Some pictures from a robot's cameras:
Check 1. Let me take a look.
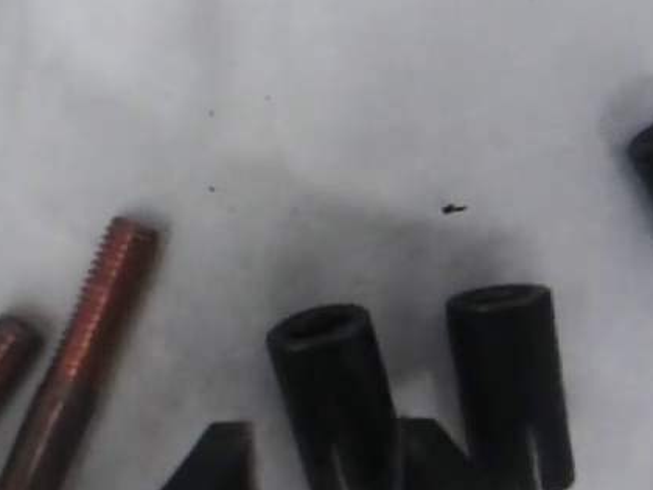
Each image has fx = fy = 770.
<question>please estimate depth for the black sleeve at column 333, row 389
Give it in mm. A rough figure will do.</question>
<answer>123 mm</answer>
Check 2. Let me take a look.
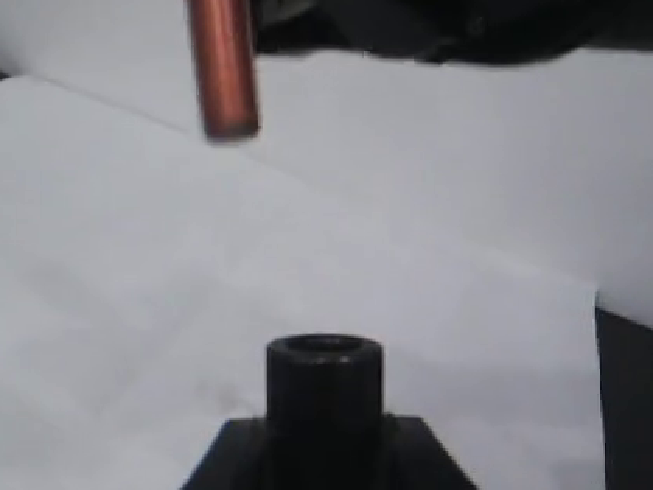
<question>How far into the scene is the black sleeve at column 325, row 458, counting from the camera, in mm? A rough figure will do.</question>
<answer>105 mm</answer>
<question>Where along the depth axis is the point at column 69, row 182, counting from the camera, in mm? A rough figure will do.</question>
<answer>579 mm</answer>
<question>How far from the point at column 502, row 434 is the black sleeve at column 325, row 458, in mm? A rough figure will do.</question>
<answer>407 mm</answer>
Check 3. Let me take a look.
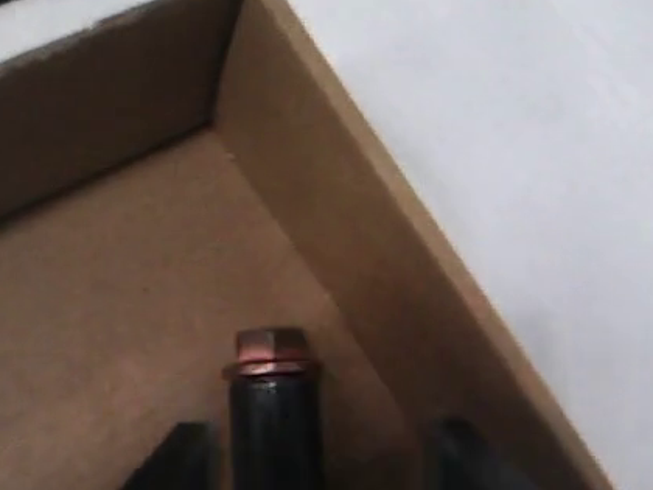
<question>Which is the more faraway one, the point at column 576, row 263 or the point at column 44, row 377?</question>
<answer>the point at column 576, row 263</answer>
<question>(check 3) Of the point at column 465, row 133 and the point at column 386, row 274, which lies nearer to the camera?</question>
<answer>the point at column 386, row 274</answer>
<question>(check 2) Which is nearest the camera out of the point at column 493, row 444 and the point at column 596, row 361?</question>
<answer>the point at column 493, row 444</answer>
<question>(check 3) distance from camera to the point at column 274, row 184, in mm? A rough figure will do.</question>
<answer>178 mm</answer>
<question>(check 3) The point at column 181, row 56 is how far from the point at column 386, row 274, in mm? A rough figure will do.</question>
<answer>61 mm</answer>
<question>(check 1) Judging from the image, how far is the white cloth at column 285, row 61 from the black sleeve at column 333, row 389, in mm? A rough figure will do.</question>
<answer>58 mm</answer>
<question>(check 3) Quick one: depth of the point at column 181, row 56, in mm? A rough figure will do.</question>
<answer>157 mm</answer>
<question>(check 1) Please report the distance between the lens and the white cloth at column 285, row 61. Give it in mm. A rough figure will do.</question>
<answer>137 mm</answer>
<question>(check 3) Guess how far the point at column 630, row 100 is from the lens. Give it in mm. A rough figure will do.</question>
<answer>220 mm</answer>
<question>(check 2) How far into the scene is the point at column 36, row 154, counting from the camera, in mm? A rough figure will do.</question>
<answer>596 mm</answer>
